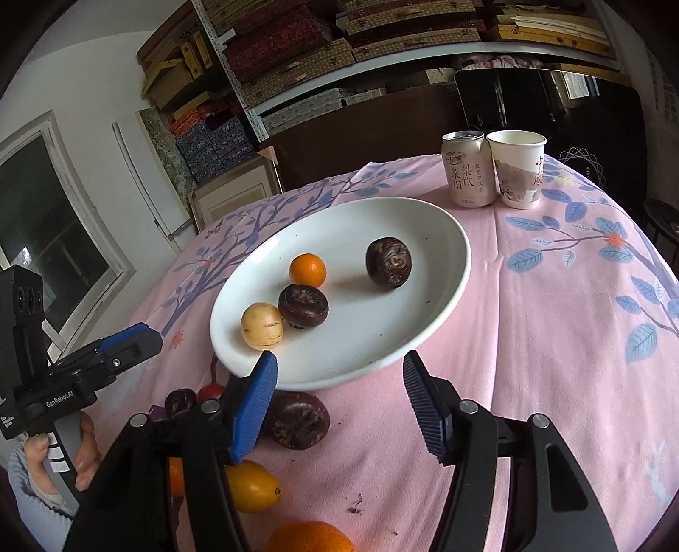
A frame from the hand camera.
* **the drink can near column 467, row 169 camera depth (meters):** 0.255
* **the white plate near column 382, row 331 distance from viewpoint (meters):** 0.195
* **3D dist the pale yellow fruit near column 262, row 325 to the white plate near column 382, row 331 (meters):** 0.092
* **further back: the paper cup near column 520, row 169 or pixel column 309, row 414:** paper cup near column 520, row 169
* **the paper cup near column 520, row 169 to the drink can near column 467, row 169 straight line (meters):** 0.065
